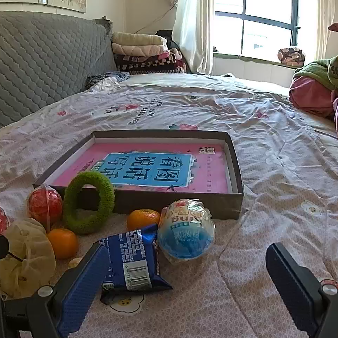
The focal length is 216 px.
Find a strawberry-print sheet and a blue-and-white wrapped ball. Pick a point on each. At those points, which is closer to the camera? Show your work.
Strawberry-print sheet: pixel (278, 186), depth ≈ 31.9 cm
Blue-and-white wrapped ball: pixel (186, 230), depth ≈ 17.9 cm
Comparison: 17.9 < 31.9
Closer to the camera: blue-and-white wrapped ball
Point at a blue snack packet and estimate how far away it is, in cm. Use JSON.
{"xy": [131, 263], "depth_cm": 17.6}
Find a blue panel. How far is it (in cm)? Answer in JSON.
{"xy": [153, 171], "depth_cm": 34.8}
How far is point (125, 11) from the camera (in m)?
2.037
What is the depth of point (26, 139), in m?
0.458
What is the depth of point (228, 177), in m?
0.333
